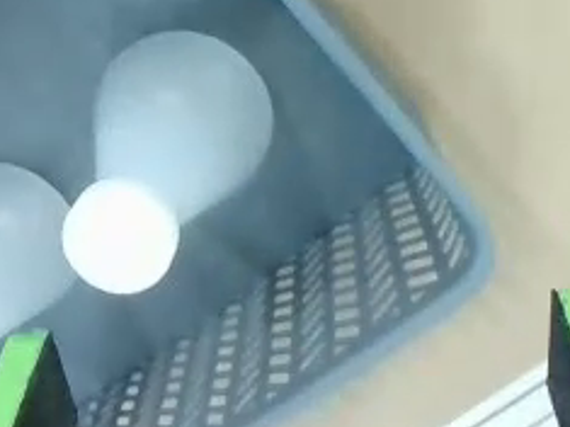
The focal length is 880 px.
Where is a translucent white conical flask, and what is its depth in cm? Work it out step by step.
Location: (183, 110)
Opposite edges: (96, 148), (237, 184)
Apparent size = sqrt((237 - 96)^2 + (184 - 148)^2) = 146 px
True size: about 6.1 cm
Distance = focal length * true size / apparent size = 880 * 6.1 / 146 = 36.8 cm
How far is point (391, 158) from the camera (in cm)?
41.6
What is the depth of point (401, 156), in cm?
41.5
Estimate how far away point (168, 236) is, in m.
0.292
